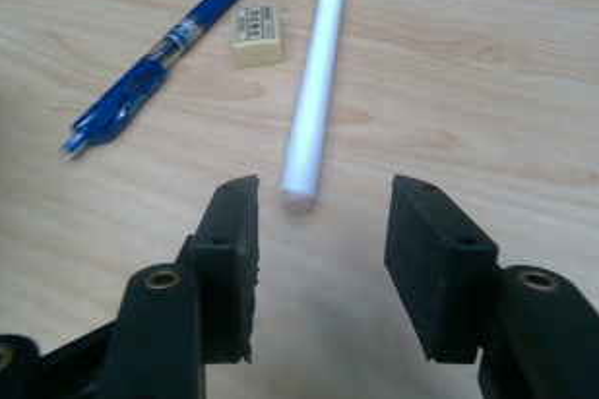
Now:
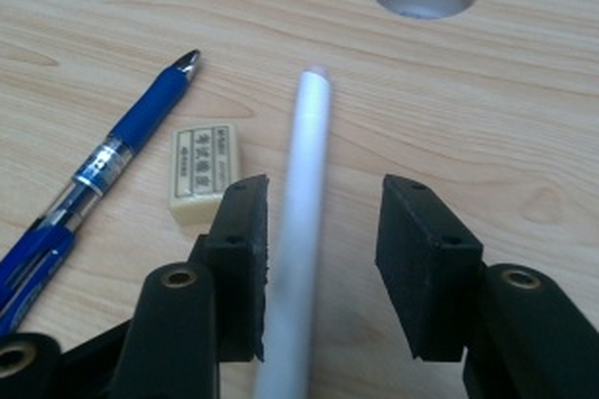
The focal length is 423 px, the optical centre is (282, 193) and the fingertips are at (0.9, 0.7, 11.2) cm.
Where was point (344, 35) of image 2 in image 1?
out of view
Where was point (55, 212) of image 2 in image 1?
[155, 52]
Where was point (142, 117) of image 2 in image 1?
[209, 7]
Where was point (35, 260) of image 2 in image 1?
[143, 80]
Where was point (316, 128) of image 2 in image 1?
[334, 9]
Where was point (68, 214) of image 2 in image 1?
[163, 55]
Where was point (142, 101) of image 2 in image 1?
out of view
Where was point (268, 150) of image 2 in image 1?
[298, 28]
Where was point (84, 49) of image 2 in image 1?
out of view
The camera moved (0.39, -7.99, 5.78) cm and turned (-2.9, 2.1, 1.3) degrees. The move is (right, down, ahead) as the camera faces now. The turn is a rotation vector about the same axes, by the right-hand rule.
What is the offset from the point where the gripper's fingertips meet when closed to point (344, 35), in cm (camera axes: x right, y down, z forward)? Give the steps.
In image 1: out of view, so can't triangulate
Estimated depth ≈ 18.6 cm
Right of the camera = (x - centre x) × depth / focal length = (344 - 282) × 18.6 / 423 = 2.7 cm
Down from the camera = (y - centre y) × depth / focal length = (35 - 193) × 18.6 / 423 = -6.9 cm
From the fingertips = (right, down, depth) - fingertips = (2.7, -6.9, 18.6) - (0.9, 0.7, 11.2) = (1.8, -7.6, 7.4) cm
Between the fingers? no
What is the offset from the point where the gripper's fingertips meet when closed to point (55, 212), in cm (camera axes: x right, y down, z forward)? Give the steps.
In image 1: (155, 52)
Lens distortion: small
Corrected for the turn = (155, 52) rotated by (2.9, -2.1, -1.3) degrees = (132, 29)
Parallax in y = 29 - 212 = -183 px
Pixels from centre = 29 - 193 = -164 px
Depth = (focal length × move down - pixels from centre × move ahead) / parallax = (423 × (-7.99) - (-164) × 5.78) / (-183) = (-3379.77 - (-947.92)) / (-183) = -2431.85 / (-183) = 13.3 cm
Right of the camera = (x - centre x) × depth / focal length = (55 - 282) × 13.3 / 423 = -7.1 cm
Down from the camera = (y - centre y) × depth / focal length = (212 - 193) × 13.3 / 423 = 0.6 cm
From the fingertips = (right, down, depth) - fingertips = (-7.1, 0.6, 13.3) - (0.9, 0.7, 11.2) = (-8.0, -0.1, 2.1) cm
Between the fingers? no
